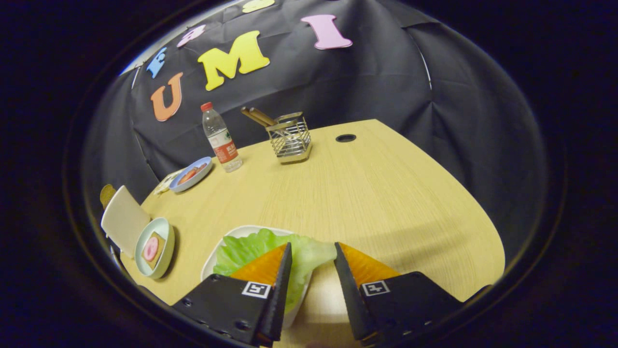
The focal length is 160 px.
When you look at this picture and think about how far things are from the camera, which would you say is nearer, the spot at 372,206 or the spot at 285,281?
The spot at 285,281.

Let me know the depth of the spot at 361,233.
Around 15.3 cm.

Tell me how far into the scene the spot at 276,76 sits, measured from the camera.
Around 53.1 cm.

